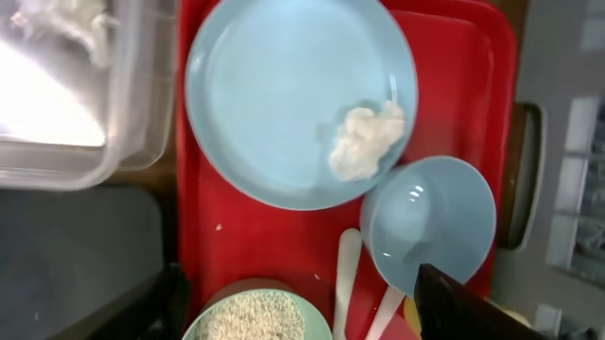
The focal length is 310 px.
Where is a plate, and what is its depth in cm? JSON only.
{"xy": [284, 93], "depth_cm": 25.3}
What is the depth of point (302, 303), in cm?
25.0
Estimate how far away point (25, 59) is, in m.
0.21
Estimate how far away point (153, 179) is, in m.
0.24
